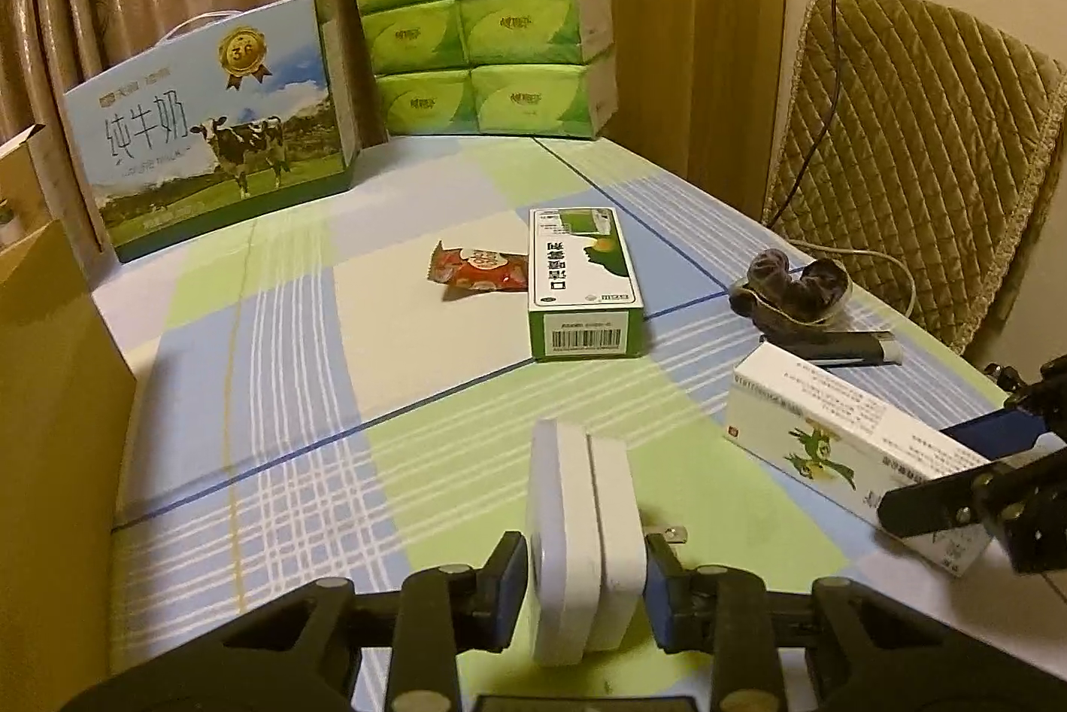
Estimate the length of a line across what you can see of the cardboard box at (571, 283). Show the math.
Real size ≈ 5.5 cm
Edge pixels: (529, 284), (637, 282)
Apparent size = √((637 − 529)² + (284 − 282)²) = 108 px
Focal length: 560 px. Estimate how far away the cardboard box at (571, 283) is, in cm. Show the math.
Distance from the camera = focal length × real size ÷ apparent size = 560 × 5.5 ÷ 108 = 28.5 cm
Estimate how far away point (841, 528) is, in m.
0.208
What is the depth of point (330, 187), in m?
0.465
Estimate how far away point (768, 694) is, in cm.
6.2
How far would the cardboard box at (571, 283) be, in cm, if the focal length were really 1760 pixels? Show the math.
Distance from the camera = focal length × real size ÷ apparent size = 1760 × 5.5 ÷ 108 = 89.6 cm
